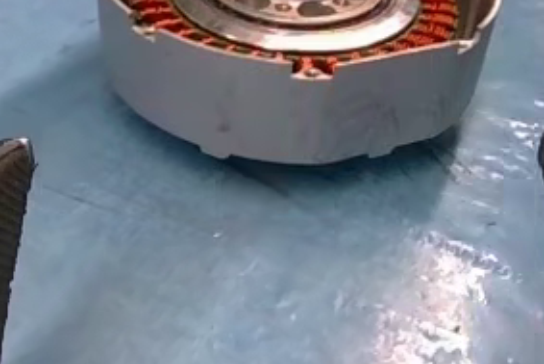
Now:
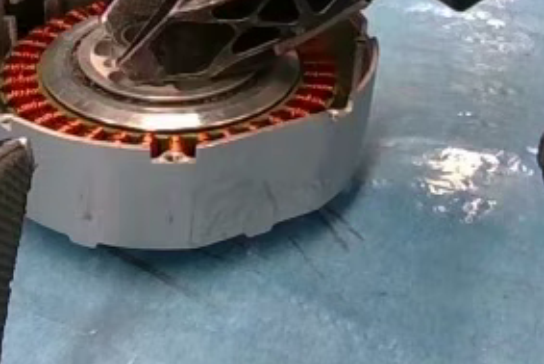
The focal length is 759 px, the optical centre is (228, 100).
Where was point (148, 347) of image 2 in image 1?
[269, 253]
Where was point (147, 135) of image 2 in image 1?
[278, 55]
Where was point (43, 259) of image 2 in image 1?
[167, 167]
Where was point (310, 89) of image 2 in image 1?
[431, 21]
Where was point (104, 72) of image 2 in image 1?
out of view
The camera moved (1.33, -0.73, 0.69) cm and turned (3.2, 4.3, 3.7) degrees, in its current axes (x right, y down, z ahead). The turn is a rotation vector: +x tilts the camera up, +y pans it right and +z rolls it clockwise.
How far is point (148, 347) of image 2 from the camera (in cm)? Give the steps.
Same point in image 1: (269, 253)
Lens distortion: small
Without the rotation = (269, 253) rotated by (-3.2, -4.3, -3.7) degrees = (223, 296)
Shift in x = 223 − 148 = 75 px
Pixels from centre = 223 − 228 = -5 px
Depth = (focal length × move right − pixels from centre × move ahead) / shift = (759 × 1.33 − (-5) × 0.69) / 75 = (1009.47 − (-3.45)) / 75 = 1012.92 / 75 = 13.5 cm
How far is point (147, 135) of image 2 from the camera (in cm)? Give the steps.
Same point in image 1: (278, 55)
Lens distortion: small
Without the rotation = (278, 55) rotated by (-3.2, -4.3, -3.7) degrees = (219, 96)
Shift in x = 219 − 147 = 72 px
Pixels from centre = 219 − 228 = -9 px
Depth = (focal length × move right − pixels from centre × move ahead) / shift = (759 × 1.33 − (-9) × 0.69) / 72 = (1009.47 − (-6.21)) / 72 = 1015.68 / 72 = 14.1 cm
